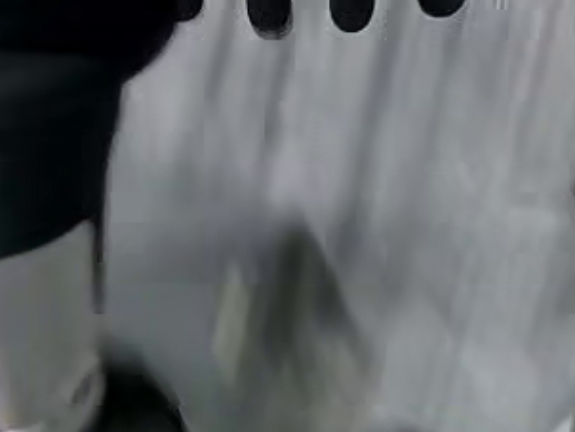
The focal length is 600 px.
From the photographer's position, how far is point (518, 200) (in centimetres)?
61.7

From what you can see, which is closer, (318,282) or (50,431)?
(50,431)

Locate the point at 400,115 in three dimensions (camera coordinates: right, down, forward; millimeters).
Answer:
(125, -112, 652)

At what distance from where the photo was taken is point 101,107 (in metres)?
0.065

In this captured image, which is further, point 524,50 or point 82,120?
point 524,50

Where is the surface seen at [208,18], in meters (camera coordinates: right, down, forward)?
(-0.098, -0.246, 0.728)

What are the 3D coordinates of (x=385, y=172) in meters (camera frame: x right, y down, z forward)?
(0.109, -0.049, 0.663)

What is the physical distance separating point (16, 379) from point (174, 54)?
706mm

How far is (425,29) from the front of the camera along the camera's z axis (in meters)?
0.636

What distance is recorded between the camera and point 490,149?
24.52 inches

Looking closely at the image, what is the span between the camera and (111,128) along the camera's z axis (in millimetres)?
75

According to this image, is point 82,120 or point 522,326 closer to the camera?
point 82,120

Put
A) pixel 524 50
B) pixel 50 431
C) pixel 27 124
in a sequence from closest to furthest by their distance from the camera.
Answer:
pixel 27 124
pixel 50 431
pixel 524 50

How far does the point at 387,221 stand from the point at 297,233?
107mm

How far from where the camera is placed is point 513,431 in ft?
2.093

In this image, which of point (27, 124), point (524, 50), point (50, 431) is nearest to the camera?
point (27, 124)

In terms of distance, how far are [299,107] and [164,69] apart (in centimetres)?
19.1

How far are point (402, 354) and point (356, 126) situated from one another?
0.256 metres

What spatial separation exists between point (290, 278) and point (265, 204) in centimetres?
9.2

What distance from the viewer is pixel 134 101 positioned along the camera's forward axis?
0.773 meters

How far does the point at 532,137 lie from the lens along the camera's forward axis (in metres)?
0.608

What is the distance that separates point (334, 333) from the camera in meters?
0.699

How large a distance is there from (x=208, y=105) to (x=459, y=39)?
0.308 meters
